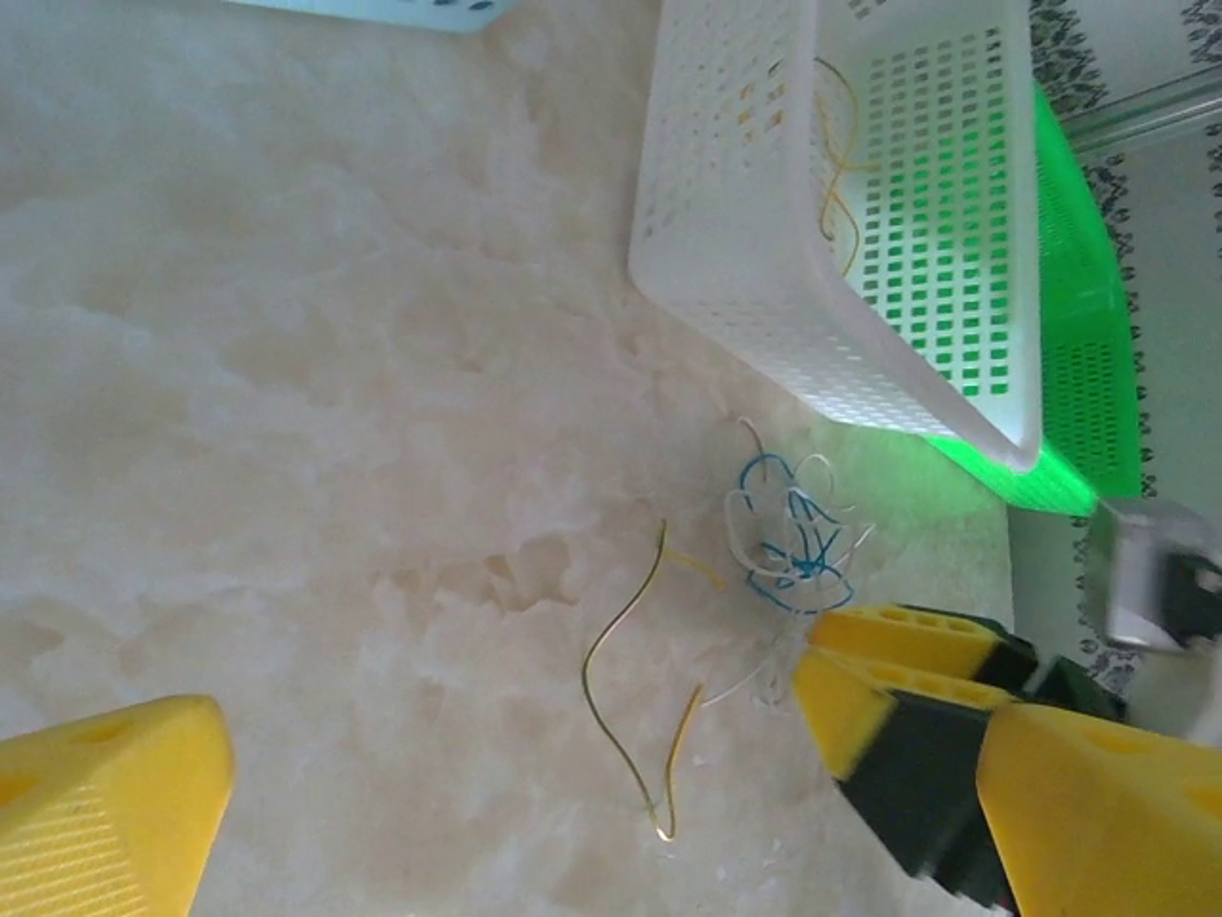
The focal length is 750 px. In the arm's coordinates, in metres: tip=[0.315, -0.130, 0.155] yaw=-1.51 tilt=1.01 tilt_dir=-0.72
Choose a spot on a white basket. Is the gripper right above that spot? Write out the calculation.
White basket: pixel (701, 256)
Where the gripper would land: (184, 670)
Gap right in the image: about 0.142 m
Gap up in the image: about 0.144 m
Image right, in the arm's axes = (cos(yaw), sin(yaw)) = (cos(-1.51), sin(-1.51)) = (0.061, -0.998)
Image up, in the arm's axes = (-sin(yaw), cos(yaw)) = (0.998, 0.061)
Move = gap right * image right + gap up * image up = 0.142 * (0.061, -0.998) + 0.144 * (0.998, 0.061) = (0.152, -0.133) m
Target = tip + move = (0.315, -0.130) + (0.152, -0.133) = (0.467, -0.263) m
Length of the move = sqrt(0.152^2 + (-0.133)^2) = 0.202 m
Lined up (within 0.02 m)? 0.202 >= 0.02, so no
